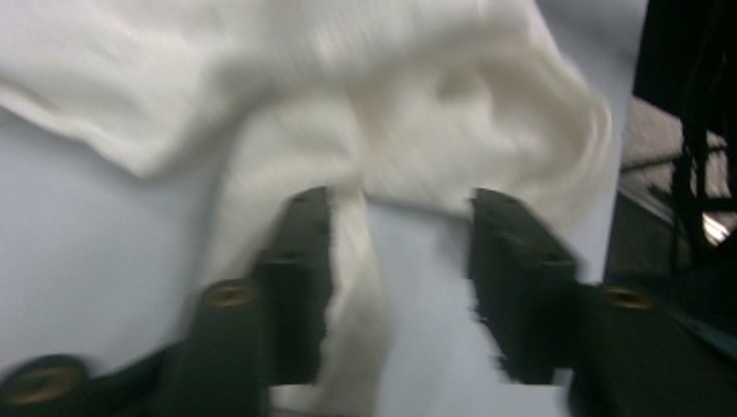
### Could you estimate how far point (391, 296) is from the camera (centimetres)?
13.7 centimetres

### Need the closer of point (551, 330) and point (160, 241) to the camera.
Point (551, 330)

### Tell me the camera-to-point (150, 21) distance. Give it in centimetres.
13.6 centimetres

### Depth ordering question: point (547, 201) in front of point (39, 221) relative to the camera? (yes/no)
No

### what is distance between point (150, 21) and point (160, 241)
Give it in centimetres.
6.9 centimetres

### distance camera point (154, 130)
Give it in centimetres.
12.2 centimetres

